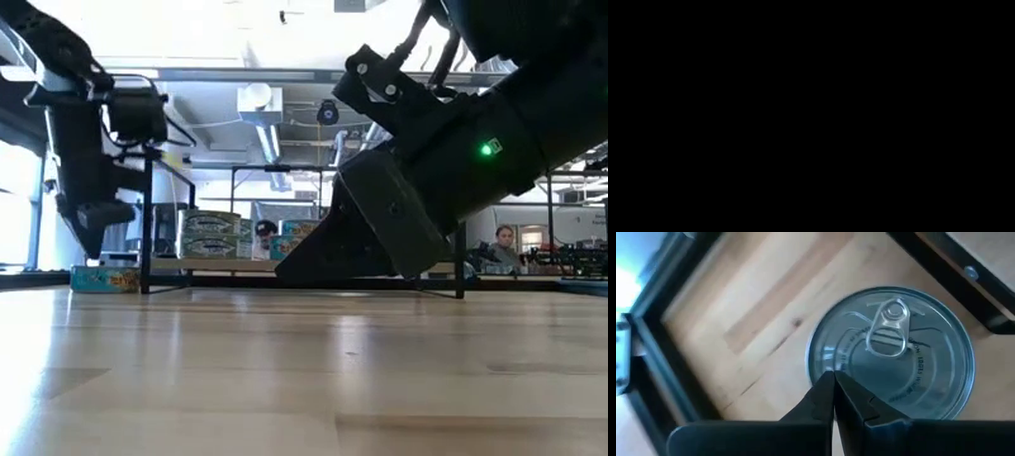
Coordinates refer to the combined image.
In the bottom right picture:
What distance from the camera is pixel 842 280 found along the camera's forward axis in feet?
0.485

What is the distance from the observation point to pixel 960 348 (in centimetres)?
10.4

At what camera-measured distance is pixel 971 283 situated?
0.118 metres

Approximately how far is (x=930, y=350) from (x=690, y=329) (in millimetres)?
210

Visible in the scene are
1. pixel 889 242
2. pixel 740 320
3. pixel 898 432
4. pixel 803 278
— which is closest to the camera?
pixel 898 432

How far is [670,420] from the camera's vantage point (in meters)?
0.195

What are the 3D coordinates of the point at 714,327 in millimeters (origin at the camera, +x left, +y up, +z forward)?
(97, 18, 191)

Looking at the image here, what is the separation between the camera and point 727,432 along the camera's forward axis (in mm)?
35

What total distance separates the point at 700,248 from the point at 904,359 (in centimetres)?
19.5

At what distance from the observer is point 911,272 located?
0.132m

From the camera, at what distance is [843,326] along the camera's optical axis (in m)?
0.117

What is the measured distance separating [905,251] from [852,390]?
0.349 ft

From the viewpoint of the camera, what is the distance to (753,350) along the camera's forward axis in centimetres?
17.7

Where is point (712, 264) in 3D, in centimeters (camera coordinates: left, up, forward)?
(9.8, 7.7, 18.9)

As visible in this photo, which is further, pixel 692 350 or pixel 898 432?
pixel 692 350

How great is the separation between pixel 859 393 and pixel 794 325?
0.324ft

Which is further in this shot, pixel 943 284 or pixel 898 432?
pixel 943 284
